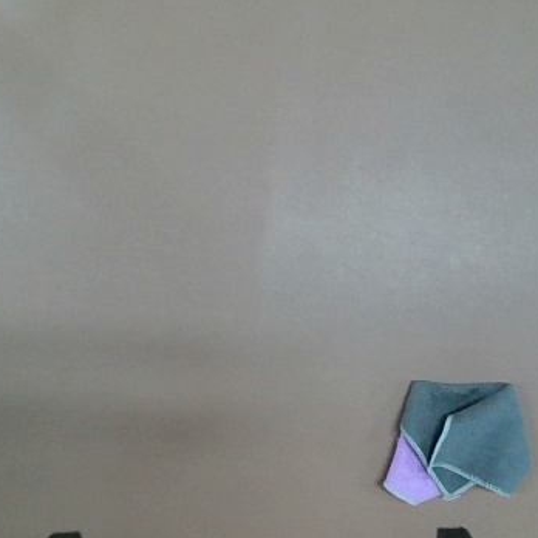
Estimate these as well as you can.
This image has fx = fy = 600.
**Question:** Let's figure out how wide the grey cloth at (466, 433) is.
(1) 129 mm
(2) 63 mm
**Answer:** 1

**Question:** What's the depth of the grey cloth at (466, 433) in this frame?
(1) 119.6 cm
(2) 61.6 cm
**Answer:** 2

